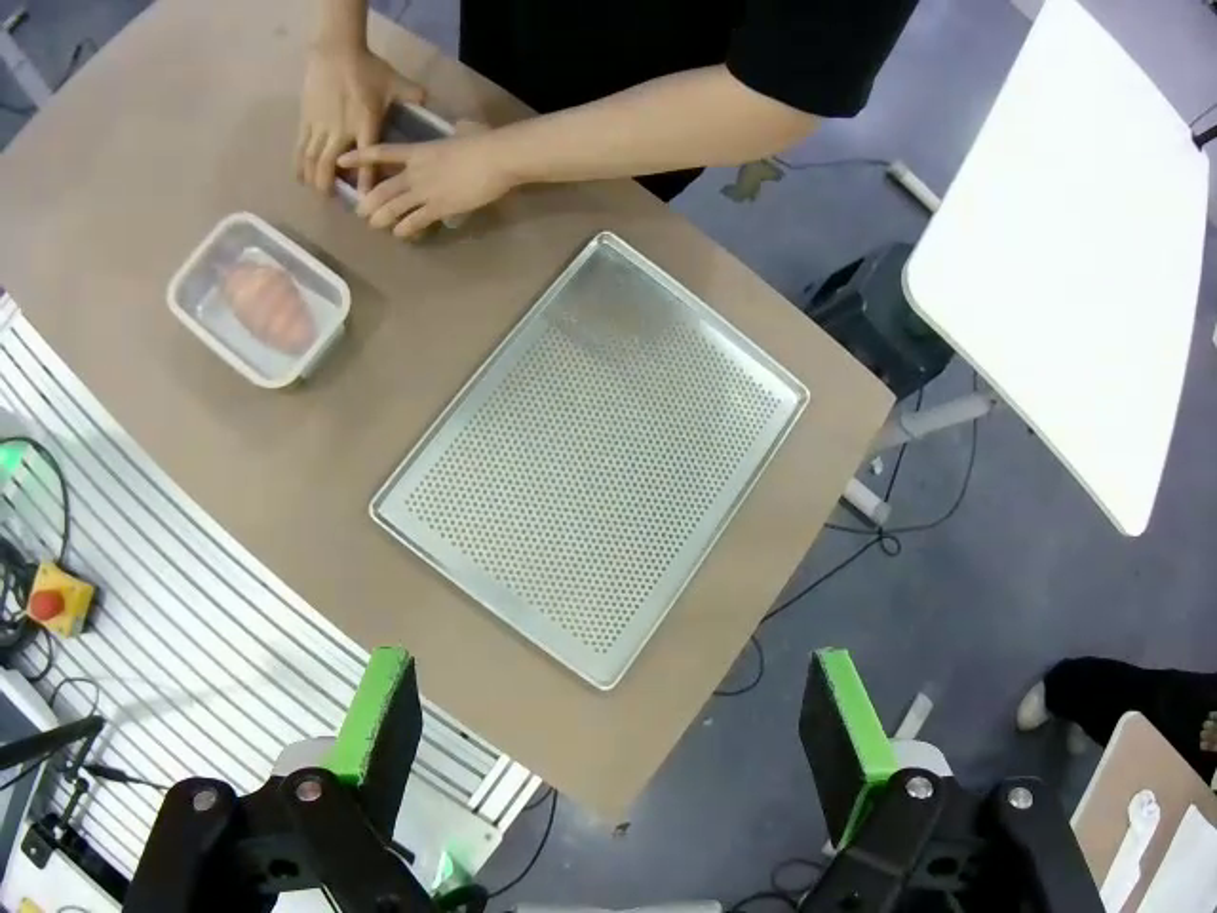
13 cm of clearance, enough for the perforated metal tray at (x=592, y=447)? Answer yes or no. No.
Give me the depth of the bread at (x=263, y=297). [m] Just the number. 0.647
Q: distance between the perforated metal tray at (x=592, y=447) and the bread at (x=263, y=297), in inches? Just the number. 15.3
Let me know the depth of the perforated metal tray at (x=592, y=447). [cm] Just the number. 71.6
